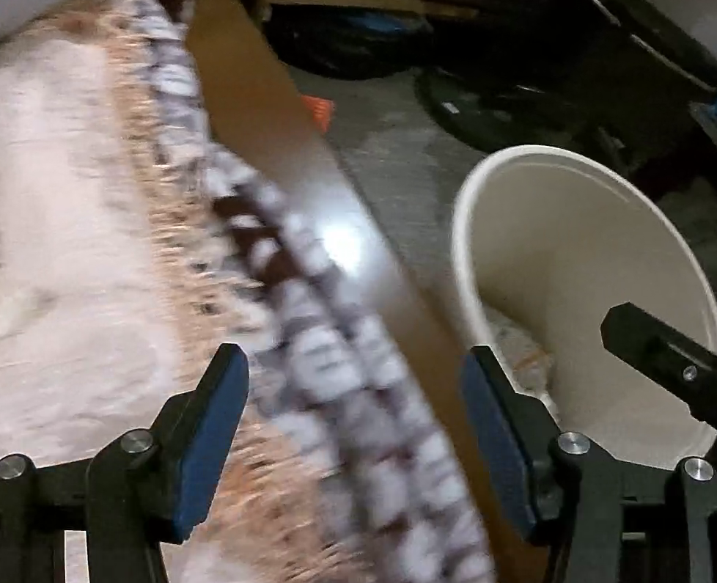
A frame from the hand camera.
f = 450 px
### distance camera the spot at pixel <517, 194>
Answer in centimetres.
34.4

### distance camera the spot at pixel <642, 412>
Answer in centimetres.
33.7

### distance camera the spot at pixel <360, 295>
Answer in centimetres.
21.7

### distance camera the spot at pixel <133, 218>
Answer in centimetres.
19.3

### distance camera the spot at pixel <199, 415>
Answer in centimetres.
8.9

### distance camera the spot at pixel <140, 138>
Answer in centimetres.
20.3

